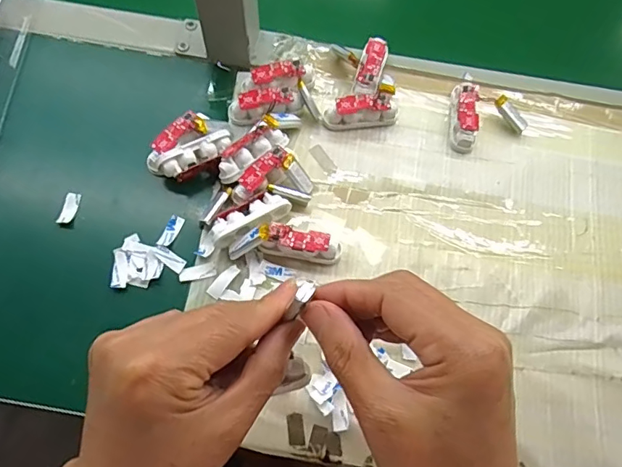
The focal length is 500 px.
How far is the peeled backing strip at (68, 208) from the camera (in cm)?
37.7
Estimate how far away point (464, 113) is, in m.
0.403
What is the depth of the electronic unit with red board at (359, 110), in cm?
41.0
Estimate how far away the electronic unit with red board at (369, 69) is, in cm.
42.5
